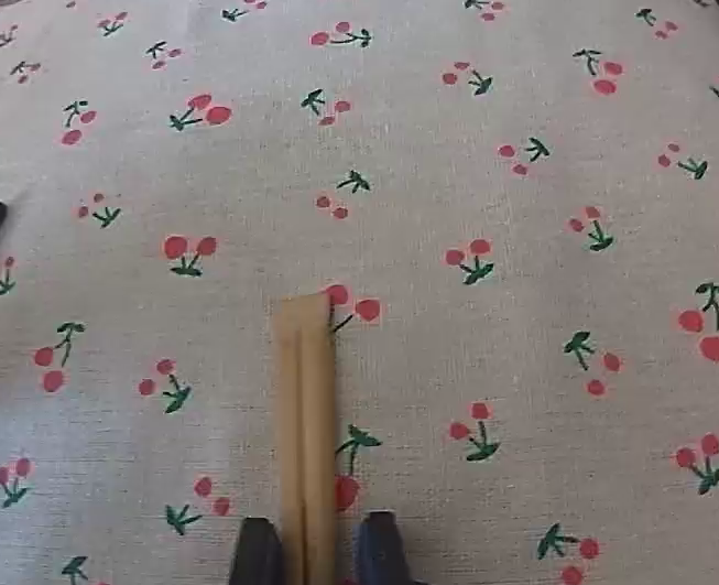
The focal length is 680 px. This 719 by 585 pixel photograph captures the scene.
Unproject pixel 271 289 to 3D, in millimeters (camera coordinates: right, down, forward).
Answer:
(-20, -1, 152)

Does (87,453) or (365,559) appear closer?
(365,559)

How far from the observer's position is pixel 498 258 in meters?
0.149

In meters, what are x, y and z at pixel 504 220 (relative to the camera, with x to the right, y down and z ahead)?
(0.033, -0.017, 0.153)

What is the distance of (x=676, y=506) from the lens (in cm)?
11.7

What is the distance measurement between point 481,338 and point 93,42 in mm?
162

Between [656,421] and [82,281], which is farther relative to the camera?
[82,281]

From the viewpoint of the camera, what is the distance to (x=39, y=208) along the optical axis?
0.174 meters

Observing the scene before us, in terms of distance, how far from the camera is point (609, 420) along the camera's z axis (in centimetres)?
12.8

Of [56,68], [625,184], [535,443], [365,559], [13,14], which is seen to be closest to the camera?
[365,559]

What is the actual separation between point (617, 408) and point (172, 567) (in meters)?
0.095

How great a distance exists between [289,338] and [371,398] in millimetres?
23

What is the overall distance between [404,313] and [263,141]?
6.2 cm

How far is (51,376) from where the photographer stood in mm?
148

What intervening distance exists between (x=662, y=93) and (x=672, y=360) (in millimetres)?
78

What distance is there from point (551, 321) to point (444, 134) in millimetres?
56

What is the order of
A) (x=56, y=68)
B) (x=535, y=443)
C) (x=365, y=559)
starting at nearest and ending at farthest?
1. (x=365, y=559)
2. (x=535, y=443)
3. (x=56, y=68)

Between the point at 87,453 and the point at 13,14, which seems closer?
the point at 87,453

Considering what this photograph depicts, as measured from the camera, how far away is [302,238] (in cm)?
15.8

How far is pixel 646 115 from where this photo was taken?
16.3 centimetres

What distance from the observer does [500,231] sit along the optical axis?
15.2 centimetres

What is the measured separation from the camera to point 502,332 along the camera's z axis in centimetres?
14.0

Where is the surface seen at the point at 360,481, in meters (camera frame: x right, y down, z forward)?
(0.000, 0.037, 0.129)
